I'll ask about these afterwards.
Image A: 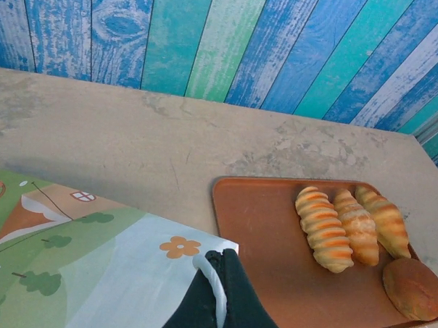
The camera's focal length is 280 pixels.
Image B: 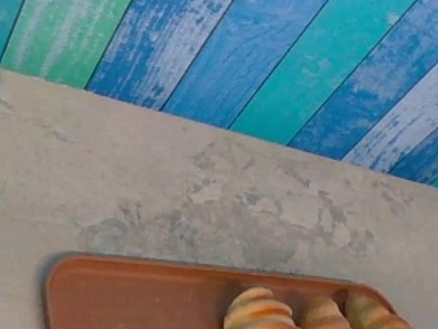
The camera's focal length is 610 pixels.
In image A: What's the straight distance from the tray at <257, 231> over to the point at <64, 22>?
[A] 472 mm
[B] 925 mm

A

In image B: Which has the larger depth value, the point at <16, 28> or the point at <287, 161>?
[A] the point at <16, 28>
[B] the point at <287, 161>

B

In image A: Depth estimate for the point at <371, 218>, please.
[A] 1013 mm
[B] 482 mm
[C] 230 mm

B

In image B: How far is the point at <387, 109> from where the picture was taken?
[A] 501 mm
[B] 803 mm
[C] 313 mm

B

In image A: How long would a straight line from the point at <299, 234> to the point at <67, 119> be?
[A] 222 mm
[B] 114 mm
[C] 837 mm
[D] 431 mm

D

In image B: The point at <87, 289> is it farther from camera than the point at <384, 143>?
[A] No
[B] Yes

A

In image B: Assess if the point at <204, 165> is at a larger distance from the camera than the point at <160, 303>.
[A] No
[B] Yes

B

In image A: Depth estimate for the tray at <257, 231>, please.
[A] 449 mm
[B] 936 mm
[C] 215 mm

A

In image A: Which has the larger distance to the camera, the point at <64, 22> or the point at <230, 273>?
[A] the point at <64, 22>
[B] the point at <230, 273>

A

